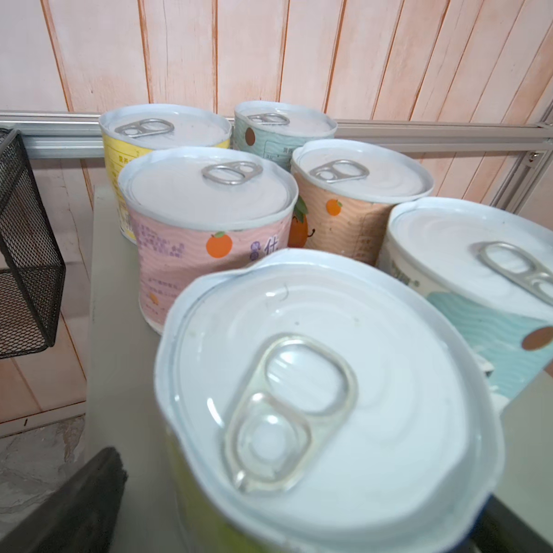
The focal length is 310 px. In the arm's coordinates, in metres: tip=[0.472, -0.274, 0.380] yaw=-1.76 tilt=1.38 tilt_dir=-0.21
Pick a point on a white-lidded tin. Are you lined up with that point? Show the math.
White-lidded tin: pixel (321, 390)
Going straight down, the gripper lands at: (265, 465)
Error right in the picture ≈ 0.009 m
Error up in the picture ≈ -0.003 m
Picture right, in the arm's axes = (cos(yaw), sin(yaw)) = (cos(-1.76), sin(-1.76)) = (-0.188, -0.982)
Picture up, in the arm's axes = (-sin(yaw), cos(yaw)) = (0.982, -0.188)
Move = error right * picture right + error up * picture up = 0.009 * (-0.188, -0.982) + (-0.003) * (0.982, -0.188) = (-0.005, -0.008) m
Goal = tip + move = (0.472, -0.274) + (-0.005, -0.008) = (0.467, -0.282) m
Length of the move = sqrt((-0.005)^2 + (-0.008)^2) = 0.009 m
Lined up (within 0.02 m)? 0.009 < 0.02, so yes
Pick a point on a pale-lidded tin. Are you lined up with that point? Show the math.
Pale-lidded tin: pixel (210, 200)
Going straight down, the gripper lands at: (265, 465)
Error right in the picture ≈ -0.025 m
Error up in the picture ≈ 0.075 m
Picture right, in the arm's axes = (cos(yaw), sin(yaw)) = (cos(-1.76), sin(-1.76)) = (-0.188, -0.982)
Picture up, in the arm's axes = (-sin(yaw), cos(yaw)) = (0.982, -0.188)
Move = error right * picture right + error up * picture up = -0.025 * (-0.188, -0.982) + 0.075 * (0.982, -0.188) = (0.078, 0.010) m
Goal = tip + move = (0.472, -0.274) + (0.078, 0.010) = (0.550, -0.264) m
Length of the move = sqrt(0.078^2 + 0.010^2) = 0.079 m
Lined up (within 0.02 m)? 0.079 >= 0.02, so no
